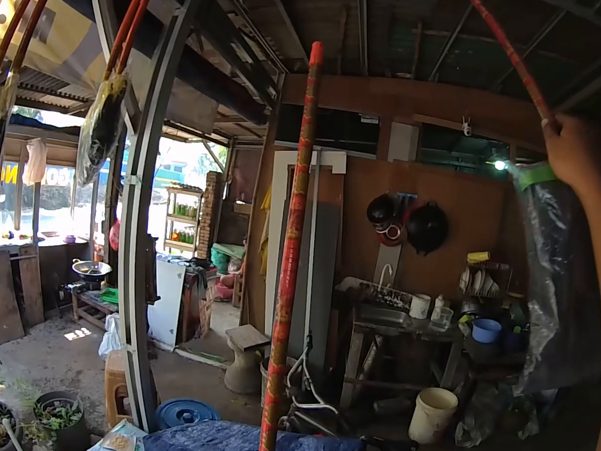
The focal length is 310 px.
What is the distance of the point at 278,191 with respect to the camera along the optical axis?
2.579 metres

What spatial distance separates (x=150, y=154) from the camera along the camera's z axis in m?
1.102

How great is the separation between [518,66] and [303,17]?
1831 mm

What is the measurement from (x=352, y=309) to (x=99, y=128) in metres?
2.308

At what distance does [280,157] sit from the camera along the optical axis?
261.5 centimetres

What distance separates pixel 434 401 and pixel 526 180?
201.5 cm

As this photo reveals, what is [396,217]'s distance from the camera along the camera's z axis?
2.407m

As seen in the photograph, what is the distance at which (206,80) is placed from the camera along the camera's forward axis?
1658 millimetres

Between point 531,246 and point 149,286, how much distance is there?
4.443ft

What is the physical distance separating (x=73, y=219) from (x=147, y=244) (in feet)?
10.392

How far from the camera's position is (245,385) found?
7.047 feet

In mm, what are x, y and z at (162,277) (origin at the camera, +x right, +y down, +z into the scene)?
(-1434, 533, 2928)

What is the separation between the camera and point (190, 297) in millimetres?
2956

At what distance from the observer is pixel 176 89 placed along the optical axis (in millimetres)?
1490

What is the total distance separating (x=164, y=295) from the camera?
2.908 metres

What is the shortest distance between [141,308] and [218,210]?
457.5cm

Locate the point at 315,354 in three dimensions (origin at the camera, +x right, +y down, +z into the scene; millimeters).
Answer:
(106, 1031, 2296)

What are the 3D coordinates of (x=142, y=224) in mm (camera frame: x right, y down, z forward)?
(-651, -5, 1142)
